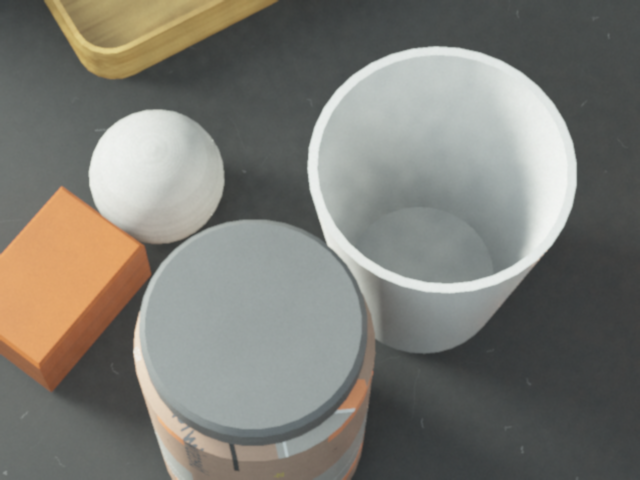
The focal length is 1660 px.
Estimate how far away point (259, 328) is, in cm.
51.5
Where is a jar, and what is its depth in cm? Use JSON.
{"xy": [256, 356], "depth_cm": 51.2}
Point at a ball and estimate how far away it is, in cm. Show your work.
Location: (157, 176)
Edges: (104, 136), (211, 214)
Size in pixels = sqrt((211 - 104)^2 + (214 - 136)^2) = 132 px
True size: about 5.1 cm
Distance from the camera = focal length * true size / size in pixels = 1660 * 5.1 / 132 = 64.1 cm
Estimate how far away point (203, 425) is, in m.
0.505
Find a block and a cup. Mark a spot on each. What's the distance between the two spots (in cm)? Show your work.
Block: at (64, 286), depth: about 62.5 cm
Cup: at (439, 189), depth: about 65.7 cm
Gap in the image plane: about 14.8 cm
Depth gap = 65.7 - 62.5 = 3.2 cm
Straight-line distance = sqrt(gap in the image plane^2 + depth gap^2) = sqrt(14.8^2 + 3.2^2) = 15.1 cm
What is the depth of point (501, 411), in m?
0.644
